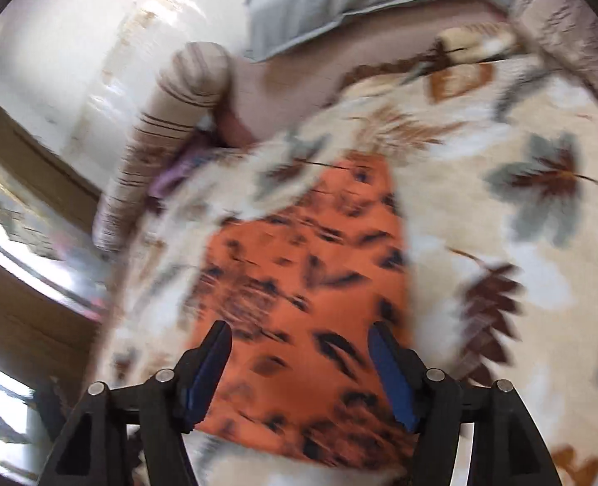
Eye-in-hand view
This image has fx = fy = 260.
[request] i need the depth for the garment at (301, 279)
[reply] That's 216 mm.
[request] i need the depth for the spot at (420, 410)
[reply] That's 61 mm.
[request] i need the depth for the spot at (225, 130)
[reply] That's 558 mm.
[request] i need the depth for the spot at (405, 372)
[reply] That's 78 mm.
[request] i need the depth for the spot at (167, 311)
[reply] That's 402 mm.
